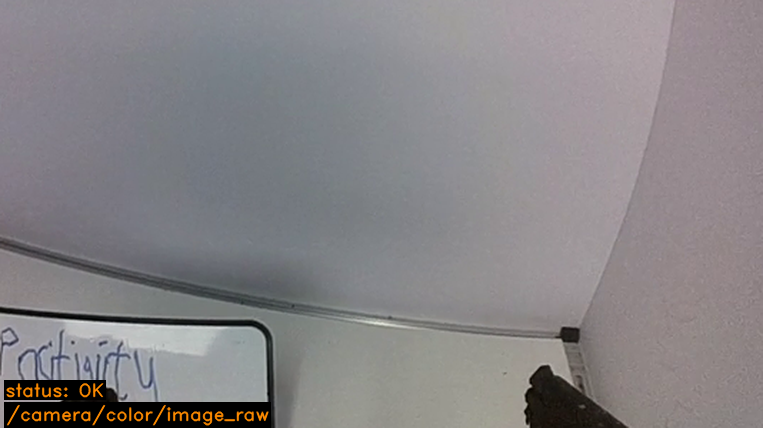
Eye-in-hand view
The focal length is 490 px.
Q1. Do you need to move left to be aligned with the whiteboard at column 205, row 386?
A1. Yes

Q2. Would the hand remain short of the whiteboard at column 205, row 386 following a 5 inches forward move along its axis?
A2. Yes

